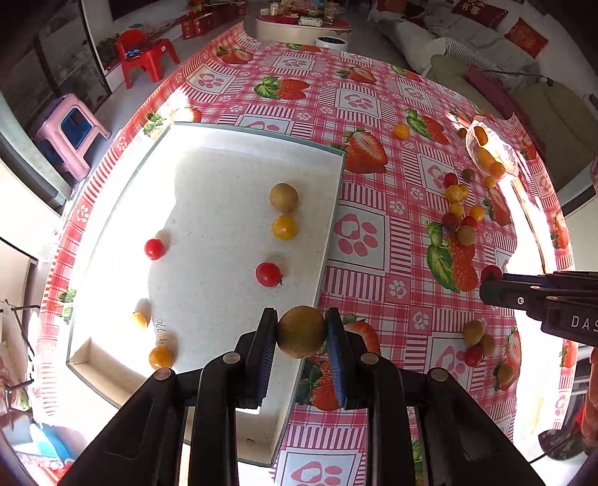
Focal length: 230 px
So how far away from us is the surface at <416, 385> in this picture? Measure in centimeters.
about 6.3 centimeters
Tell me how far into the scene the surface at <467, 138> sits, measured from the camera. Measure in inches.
about 11.5 inches
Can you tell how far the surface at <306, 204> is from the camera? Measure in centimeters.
about 22.6 centimeters
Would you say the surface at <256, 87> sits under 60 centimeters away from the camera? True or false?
true
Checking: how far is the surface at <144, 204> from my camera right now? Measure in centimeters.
about 20.6 centimeters
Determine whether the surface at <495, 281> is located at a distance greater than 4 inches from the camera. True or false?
true
